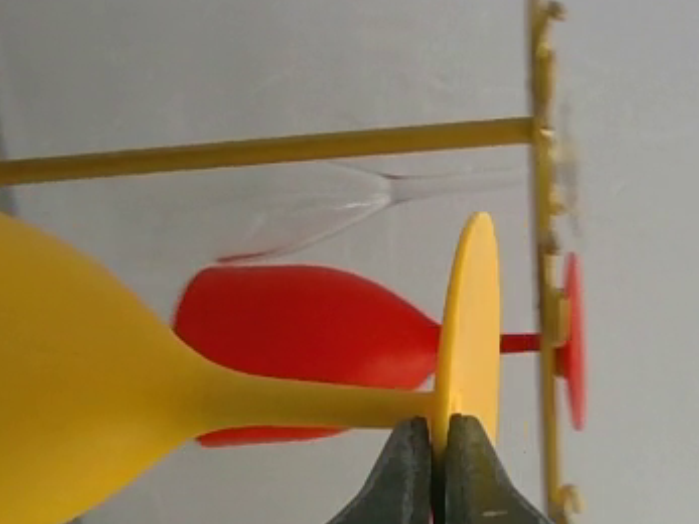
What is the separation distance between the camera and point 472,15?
1.842 ft

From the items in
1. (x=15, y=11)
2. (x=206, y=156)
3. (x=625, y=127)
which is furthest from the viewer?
(x=15, y=11)

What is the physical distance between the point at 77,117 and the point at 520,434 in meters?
0.375

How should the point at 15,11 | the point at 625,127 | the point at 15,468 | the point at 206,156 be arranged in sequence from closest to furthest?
1. the point at 15,468
2. the point at 206,156
3. the point at 625,127
4. the point at 15,11

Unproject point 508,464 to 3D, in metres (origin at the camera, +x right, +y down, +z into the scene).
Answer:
(0.116, 0.147, 0.615)

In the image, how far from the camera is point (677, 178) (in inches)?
21.91

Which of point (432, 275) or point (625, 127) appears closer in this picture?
point (625, 127)

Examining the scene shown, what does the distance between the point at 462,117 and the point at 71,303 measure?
1.436ft

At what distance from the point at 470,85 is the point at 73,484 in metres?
0.453

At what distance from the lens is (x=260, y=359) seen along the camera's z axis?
0.359 meters

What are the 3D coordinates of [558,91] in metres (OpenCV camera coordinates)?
(0.137, -0.110, 0.561)

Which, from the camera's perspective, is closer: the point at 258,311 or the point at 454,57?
the point at 258,311

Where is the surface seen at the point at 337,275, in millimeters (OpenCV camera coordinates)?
(-4, 6, 392)

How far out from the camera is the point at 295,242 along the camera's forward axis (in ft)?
2.007

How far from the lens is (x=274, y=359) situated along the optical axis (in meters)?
0.359

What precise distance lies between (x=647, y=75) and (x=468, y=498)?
1.649 feet

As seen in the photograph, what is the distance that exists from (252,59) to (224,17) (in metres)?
0.031

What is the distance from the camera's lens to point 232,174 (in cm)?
61.0

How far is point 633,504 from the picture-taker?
0.605 m

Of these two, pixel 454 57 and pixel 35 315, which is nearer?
pixel 35 315

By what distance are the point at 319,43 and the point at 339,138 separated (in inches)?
9.57

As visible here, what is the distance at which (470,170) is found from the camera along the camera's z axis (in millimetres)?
581

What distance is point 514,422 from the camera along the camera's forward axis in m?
0.609
